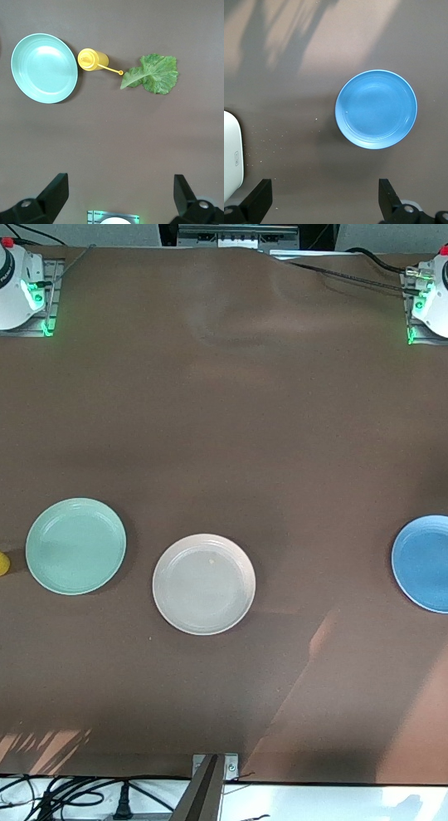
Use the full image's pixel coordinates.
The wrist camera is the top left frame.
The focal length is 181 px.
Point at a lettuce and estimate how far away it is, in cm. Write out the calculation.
Location: (153, 74)
Endpoints: (128, 70), (177, 76)
Span in the image = √((177 - 128)² + (76 - 70)²) = 49 px
True span ≈ 14.2 cm
Distance from the camera = focal length × true span / span in the image = 181 × 14.2 / 49 = 52.5 cm
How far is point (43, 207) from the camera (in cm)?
11.2
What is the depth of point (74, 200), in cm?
66.9
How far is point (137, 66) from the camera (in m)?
0.532
